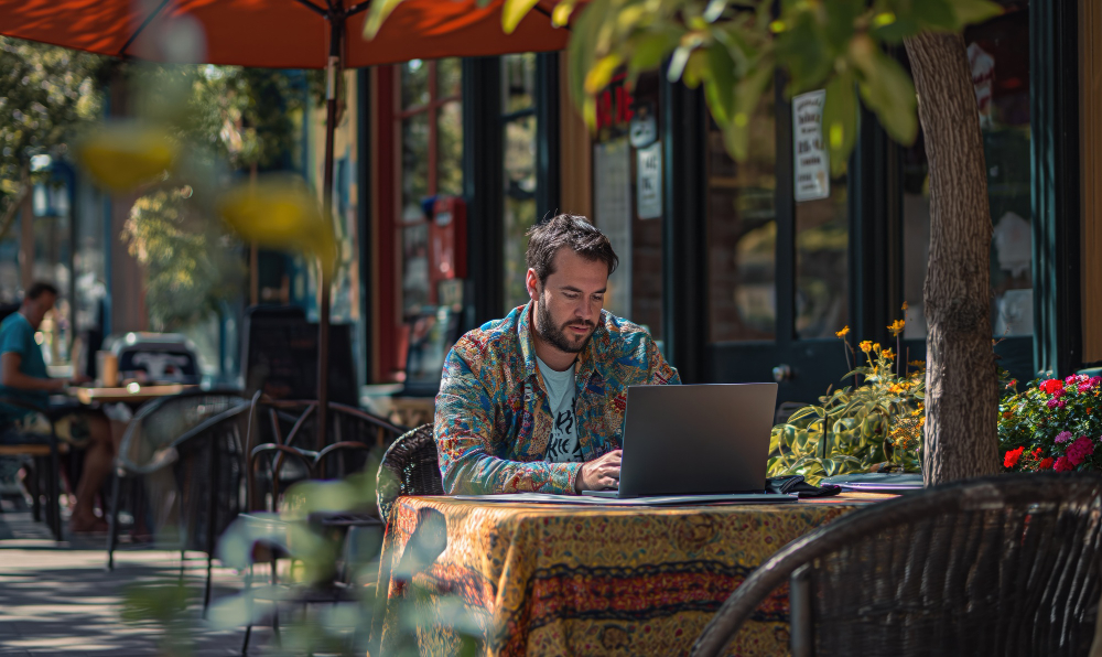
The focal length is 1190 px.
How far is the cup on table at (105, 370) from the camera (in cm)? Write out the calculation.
Edges: (107, 350), (106, 387)
True size ≈ 26.7 cm
Apparent size = √((107 - 106)² + (387 - 350)²) = 37 px
Distance from the camera = focal length · true size / apparent size = 1190 · 26.7 / 37 = 858.7 cm
